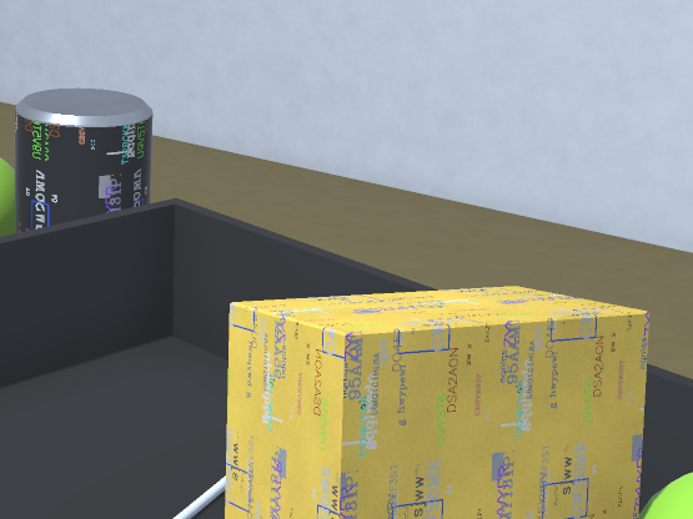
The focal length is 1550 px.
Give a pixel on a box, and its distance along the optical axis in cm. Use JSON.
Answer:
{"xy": [433, 426], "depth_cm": 47.2}

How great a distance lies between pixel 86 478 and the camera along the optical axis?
2.131ft

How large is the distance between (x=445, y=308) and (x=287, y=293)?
245 millimetres

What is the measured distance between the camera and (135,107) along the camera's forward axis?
0.830 meters

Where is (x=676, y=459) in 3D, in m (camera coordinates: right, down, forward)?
(0.129, 0.079, 0.614)

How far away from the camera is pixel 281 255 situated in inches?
29.20

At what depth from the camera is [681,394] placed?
60.7 centimetres

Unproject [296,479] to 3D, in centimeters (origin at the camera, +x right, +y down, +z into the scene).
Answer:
(-1.5, 6.8, 47.6)

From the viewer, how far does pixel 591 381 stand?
1.660 ft

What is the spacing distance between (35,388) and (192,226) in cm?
11.6

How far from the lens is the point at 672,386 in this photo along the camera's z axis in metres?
0.608

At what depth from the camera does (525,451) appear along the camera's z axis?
19.43 inches

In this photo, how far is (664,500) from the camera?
1.718 ft
